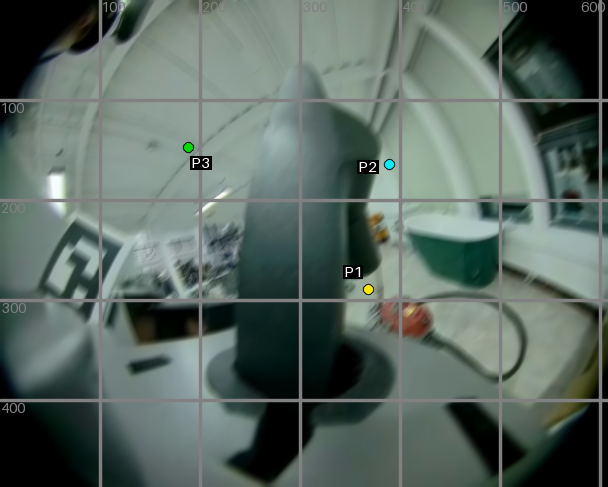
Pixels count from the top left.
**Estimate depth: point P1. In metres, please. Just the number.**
1.78

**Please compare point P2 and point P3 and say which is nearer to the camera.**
point P3

